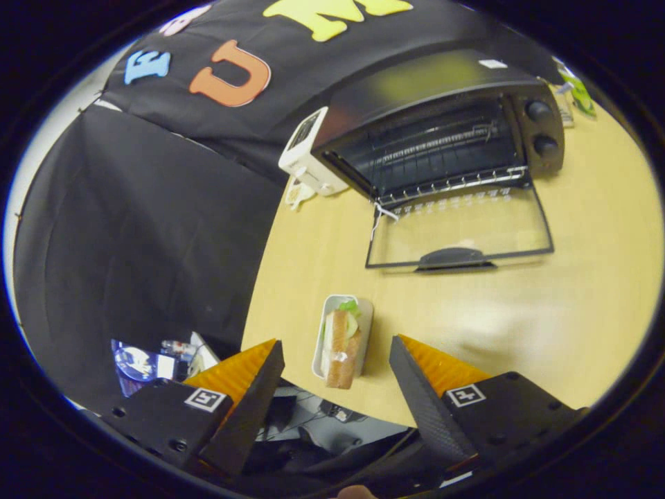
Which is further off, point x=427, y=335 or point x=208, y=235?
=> point x=208, y=235
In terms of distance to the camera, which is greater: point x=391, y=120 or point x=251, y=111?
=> point x=251, y=111
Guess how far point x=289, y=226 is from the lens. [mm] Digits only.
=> 659
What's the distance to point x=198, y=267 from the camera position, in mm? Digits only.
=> 949
